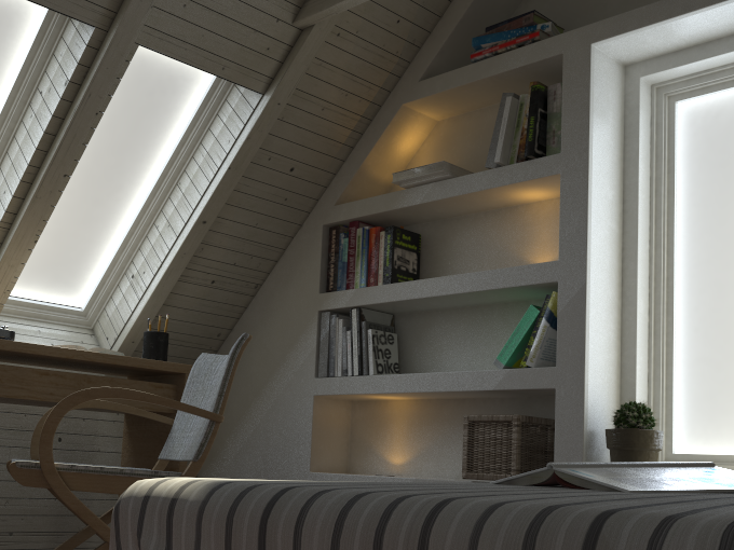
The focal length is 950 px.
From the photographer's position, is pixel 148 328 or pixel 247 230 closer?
pixel 148 328

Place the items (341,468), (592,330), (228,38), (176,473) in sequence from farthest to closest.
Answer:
(341,468) > (228,38) > (592,330) > (176,473)

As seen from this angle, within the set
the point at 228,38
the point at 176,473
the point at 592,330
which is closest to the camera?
the point at 176,473

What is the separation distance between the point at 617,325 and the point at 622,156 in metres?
0.53

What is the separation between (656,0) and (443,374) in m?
1.33

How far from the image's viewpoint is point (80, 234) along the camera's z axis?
3.54 meters

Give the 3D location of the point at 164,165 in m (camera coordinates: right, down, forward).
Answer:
(-0.74, -0.40, 3.47)

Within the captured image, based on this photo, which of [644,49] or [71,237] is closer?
[644,49]

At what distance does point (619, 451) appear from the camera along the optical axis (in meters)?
2.66

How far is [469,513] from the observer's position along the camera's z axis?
0.69 metres

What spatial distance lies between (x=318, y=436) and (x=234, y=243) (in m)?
0.80

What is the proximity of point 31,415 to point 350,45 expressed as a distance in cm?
175

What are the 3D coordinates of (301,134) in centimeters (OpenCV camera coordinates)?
(-23, -50, 343)

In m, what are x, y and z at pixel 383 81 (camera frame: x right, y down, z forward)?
(0.06, -0.69, 3.46)

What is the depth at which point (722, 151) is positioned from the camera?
9.82ft

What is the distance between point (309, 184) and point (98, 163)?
2.53 ft

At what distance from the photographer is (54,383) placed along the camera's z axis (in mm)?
2954

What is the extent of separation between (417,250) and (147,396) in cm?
155

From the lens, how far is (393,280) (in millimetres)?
3395

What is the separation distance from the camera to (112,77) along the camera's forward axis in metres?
2.86

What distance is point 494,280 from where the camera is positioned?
9.96 feet

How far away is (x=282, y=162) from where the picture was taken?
347 cm

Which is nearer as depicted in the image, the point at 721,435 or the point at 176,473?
the point at 176,473
